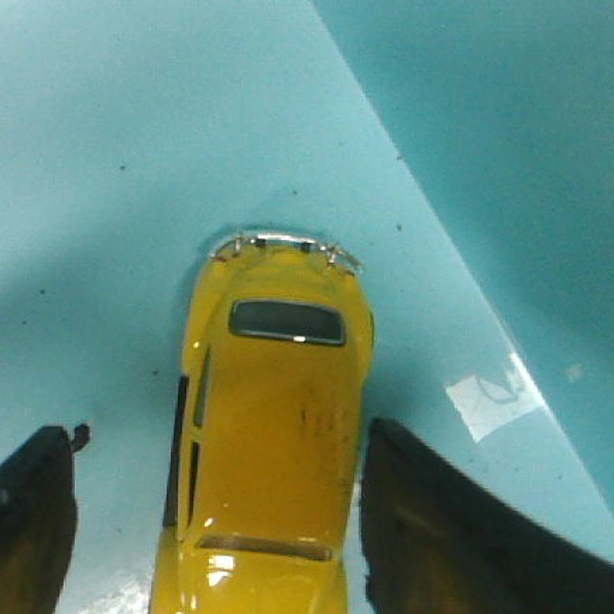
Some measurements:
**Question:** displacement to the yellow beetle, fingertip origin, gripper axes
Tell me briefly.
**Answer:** Go 0.8cm right, 4.2cm down and 2.4cm forward.

